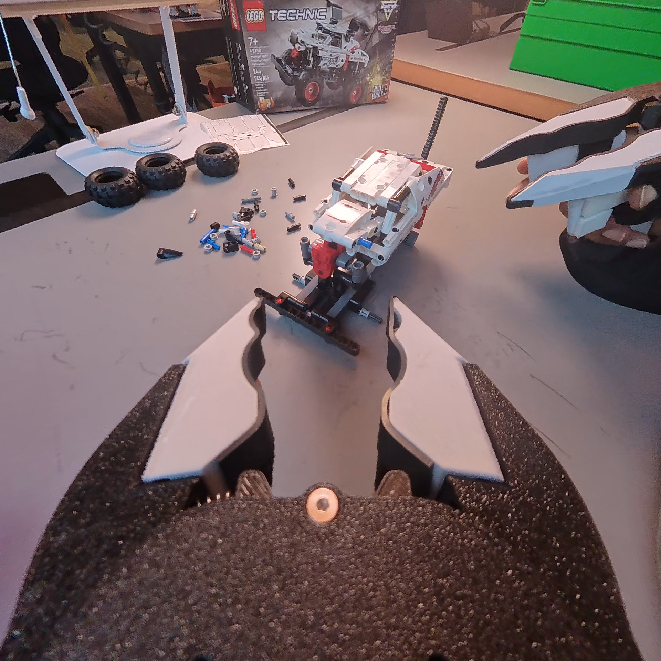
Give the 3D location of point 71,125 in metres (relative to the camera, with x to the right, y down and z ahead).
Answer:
(-1.526, -1.206, 1.634)

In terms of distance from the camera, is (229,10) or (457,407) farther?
(229,10)

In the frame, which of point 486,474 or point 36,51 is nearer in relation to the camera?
point 486,474

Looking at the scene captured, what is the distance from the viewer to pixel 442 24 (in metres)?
0.746

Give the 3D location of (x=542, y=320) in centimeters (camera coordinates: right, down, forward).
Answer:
(18.5, -0.9, 24.2)

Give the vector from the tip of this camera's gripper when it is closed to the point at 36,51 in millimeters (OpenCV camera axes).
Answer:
(-1532, -1440, 1293)

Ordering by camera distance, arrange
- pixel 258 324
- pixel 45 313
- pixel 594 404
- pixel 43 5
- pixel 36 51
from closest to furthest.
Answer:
pixel 258 324
pixel 594 404
pixel 45 313
pixel 43 5
pixel 36 51

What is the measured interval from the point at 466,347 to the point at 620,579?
146 mm

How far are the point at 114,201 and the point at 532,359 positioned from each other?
45.1 cm

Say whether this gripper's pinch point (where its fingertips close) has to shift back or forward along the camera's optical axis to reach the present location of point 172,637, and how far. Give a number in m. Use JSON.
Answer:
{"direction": "back", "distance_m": 0.115}

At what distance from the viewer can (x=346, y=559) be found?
0.149 ft

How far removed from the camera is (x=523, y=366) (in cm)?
21.5

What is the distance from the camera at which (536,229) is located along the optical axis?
0.319 meters

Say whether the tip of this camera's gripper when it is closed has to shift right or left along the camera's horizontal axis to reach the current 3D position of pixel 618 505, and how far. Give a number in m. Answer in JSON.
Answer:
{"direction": "right", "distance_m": 0.168}

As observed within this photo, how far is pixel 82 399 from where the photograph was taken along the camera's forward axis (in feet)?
0.632

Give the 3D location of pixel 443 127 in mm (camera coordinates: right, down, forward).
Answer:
(197, -355, 485)

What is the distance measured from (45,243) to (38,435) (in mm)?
219

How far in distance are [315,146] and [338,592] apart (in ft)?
1.674

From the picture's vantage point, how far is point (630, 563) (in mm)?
147

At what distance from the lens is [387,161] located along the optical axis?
222 millimetres

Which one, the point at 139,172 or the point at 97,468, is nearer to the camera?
the point at 97,468

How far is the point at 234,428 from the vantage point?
71mm

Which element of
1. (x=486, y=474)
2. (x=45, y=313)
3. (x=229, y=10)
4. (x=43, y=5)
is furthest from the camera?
(x=229, y=10)

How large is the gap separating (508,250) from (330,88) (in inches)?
17.86

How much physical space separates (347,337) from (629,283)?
254 millimetres

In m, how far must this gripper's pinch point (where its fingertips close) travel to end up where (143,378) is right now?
0.154

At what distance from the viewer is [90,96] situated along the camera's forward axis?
7.845ft
